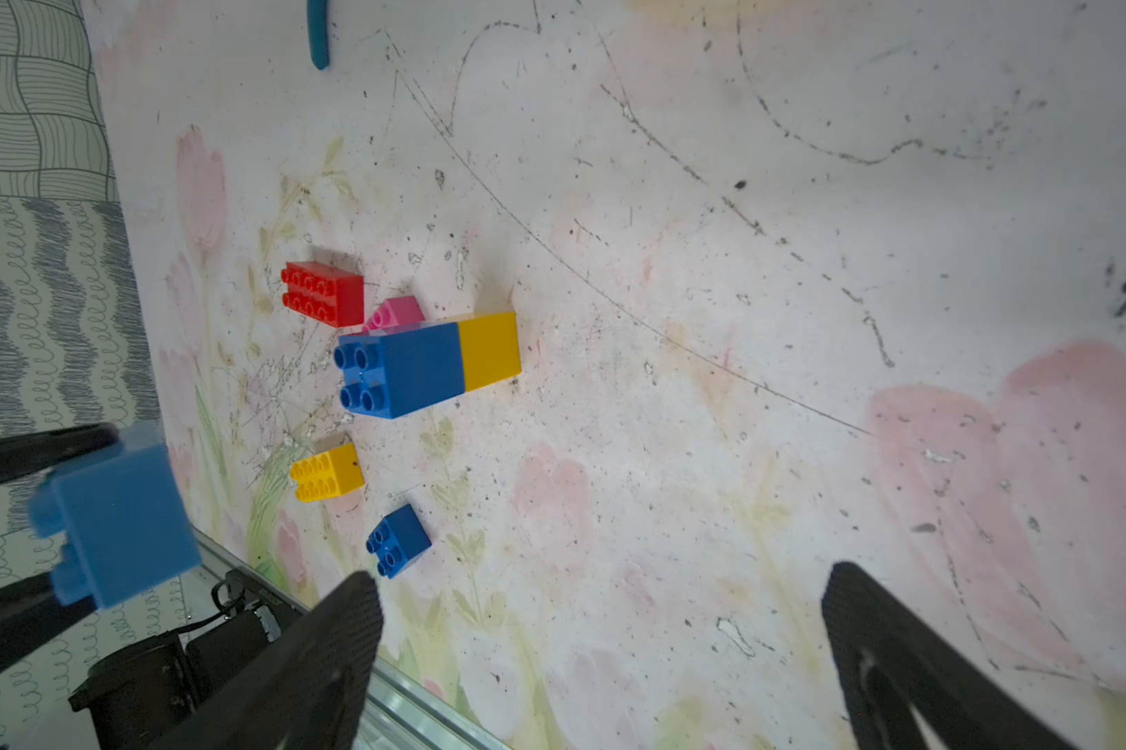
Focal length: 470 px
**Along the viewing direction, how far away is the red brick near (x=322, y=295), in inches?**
11.9

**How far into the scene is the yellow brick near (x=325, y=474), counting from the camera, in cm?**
34.3

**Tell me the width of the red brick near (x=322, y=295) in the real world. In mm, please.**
34

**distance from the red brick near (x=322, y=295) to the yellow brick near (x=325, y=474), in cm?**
12.9

